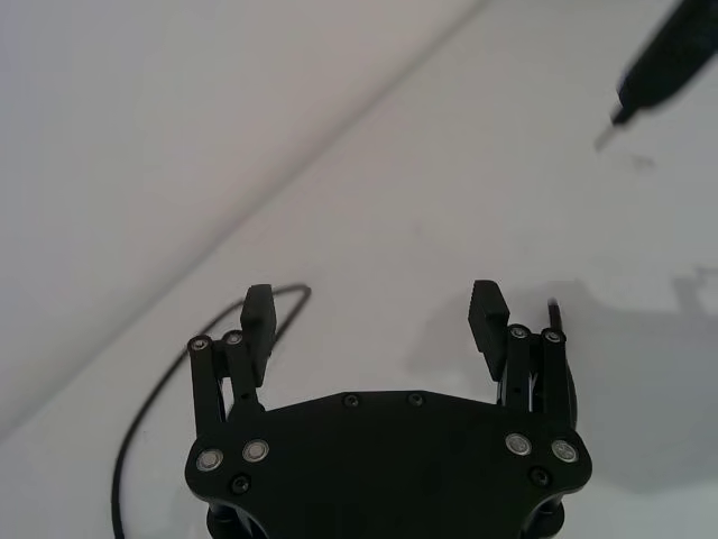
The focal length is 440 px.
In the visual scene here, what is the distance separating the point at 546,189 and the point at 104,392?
43.5 cm

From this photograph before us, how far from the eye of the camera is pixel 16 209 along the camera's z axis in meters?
0.323

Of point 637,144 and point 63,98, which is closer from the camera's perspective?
point 63,98

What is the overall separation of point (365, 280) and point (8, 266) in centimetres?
27.1

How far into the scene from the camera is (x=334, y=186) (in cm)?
50.4

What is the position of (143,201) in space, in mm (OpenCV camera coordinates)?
(-190, -53, 384)

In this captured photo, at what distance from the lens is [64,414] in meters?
0.341

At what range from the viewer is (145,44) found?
1.182 feet

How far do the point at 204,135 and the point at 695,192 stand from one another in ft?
1.466

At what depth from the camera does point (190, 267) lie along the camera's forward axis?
435 mm

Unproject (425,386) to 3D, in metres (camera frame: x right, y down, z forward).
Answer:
(0.041, 0.079, 0.283)

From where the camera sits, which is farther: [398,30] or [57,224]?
[398,30]

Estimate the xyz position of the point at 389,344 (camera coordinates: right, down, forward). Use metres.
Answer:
(0.021, 0.058, 0.315)

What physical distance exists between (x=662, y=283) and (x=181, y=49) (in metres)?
0.431

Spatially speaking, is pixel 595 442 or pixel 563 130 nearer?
pixel 595 442

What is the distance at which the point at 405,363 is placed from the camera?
0.299 meters

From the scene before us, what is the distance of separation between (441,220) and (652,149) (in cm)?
23.2

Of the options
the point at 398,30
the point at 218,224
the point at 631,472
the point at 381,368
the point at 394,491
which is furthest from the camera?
the point at 398,30

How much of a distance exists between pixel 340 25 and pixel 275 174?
7.34 inches

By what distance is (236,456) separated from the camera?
0.318 feet

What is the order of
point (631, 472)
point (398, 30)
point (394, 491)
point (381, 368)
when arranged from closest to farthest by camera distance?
point (394, 491) → point (631, 472) → point (381, 368) → point (398, 30)

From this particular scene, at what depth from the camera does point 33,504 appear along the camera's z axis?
291mm

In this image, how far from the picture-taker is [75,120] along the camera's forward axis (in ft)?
1.107
